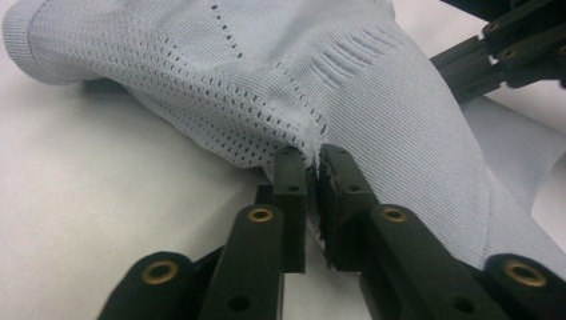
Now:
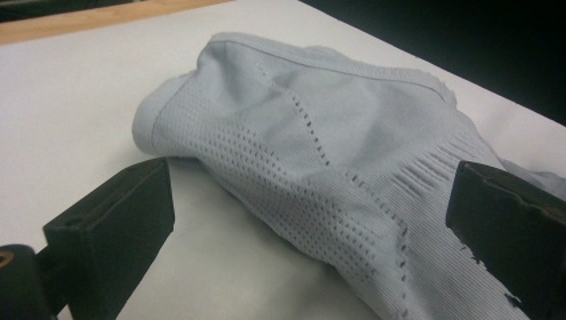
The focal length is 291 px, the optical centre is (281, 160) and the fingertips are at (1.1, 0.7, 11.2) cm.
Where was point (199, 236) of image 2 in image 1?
[126, 174]
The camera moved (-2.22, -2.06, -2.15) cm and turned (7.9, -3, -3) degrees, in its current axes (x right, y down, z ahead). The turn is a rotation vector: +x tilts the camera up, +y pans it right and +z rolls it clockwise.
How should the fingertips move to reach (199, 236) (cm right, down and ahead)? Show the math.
Match in image 1: (126, 174)
Lens distortion: small
Corrected for the turn = (126, 174) rotated by (-7.9, 3, 3) degrees = (141, 206)
Parallax in x = 141 - 199 = -58 px
Pixels from centre = 141 - 281 = -140 px
Depth = (focal length · move right - pixels from centre · move ahead) / parallax = (291 · (-2.22) - (-140) · (-2.15)) / (-58) = (-646.02 - 301) / (-58) = -947.02 / (-58) = 16.3 cm
Right of the camera = (x - centre x) · depth / focal length = (199 - 281) · 16.3 / 291 = -4.6 cm
Down from the camera = (y - centre y) · depth / focal length = (236 - 160) · 16.3 / 291 = 4.3 cm
From the fingertips = (right, down, depth) - fingertips = (-4.6, 4.3, 16.3) - (1.1, 0.7, 11.2) = (-5.7, 3.6, 5.1) cm
Between the fingers? no
